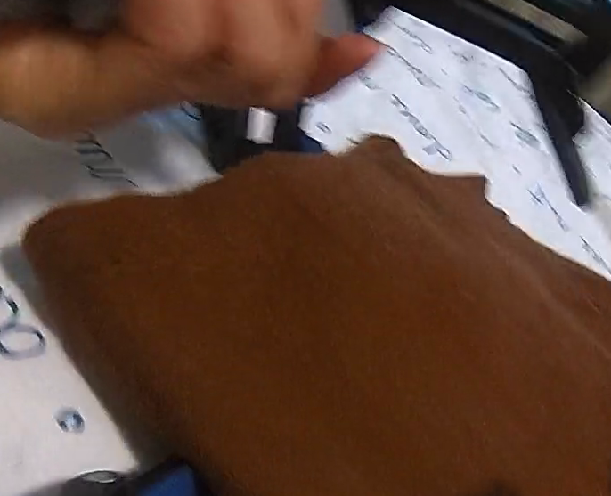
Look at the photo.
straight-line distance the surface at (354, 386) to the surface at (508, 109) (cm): 38.7
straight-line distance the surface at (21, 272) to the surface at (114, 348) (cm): 3.7
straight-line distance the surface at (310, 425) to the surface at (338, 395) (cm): 1.2
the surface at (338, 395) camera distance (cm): 15.9
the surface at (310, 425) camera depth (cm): 15.0
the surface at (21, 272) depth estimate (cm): 15.9
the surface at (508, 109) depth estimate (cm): 49.2
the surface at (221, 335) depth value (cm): 15.5
